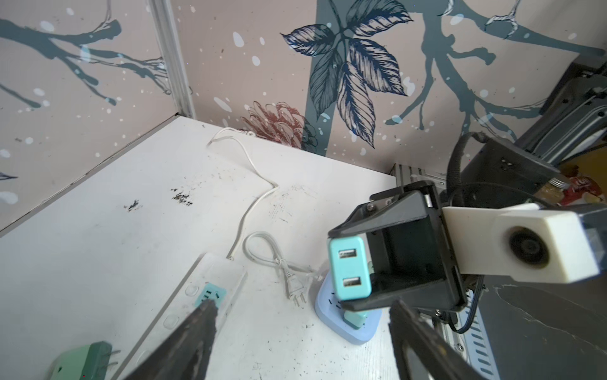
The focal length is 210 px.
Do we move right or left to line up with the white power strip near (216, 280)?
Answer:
From what I can see, left.
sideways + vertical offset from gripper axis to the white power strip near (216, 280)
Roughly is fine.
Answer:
The gripper should go 13 centimetres left and 19 centimetres down.
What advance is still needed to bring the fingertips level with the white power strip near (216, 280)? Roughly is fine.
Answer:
About 18 centimetres, forward only.
